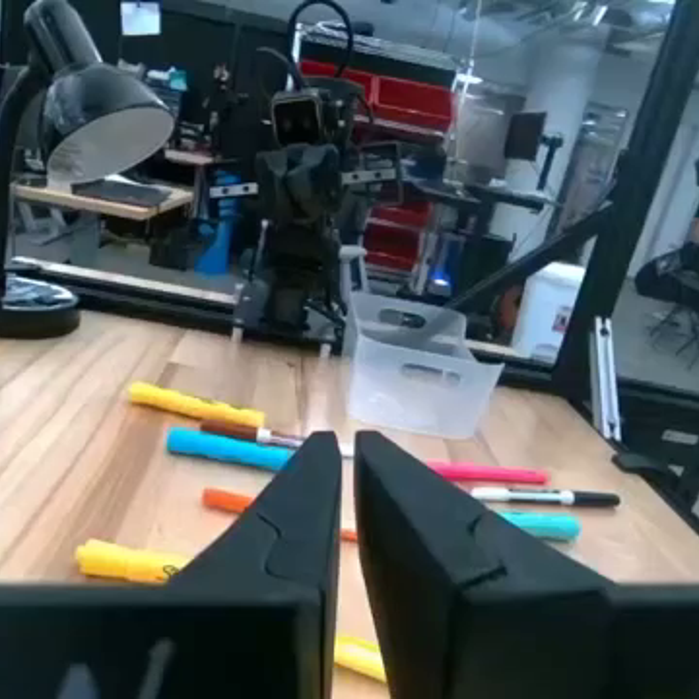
The up/down offset of the orange marker located at [224, 501] from the tool axis, in the end effector's frame, is 7.0 in down.
The yellow marker located at [156, 397] appears at a camera distance of 21.0 in.
Projected onto the approach axis, the distance from the fingertips to the orange marker located at [224, 501] comes to 10.3 in.
The left-right offset of the orange marker located at [224, 501] with respect to the end effector is 2.2 in left.
The horizontal offset in the image from the tool tip to the yellow marker located at [156, 397] is 5.0 in left.
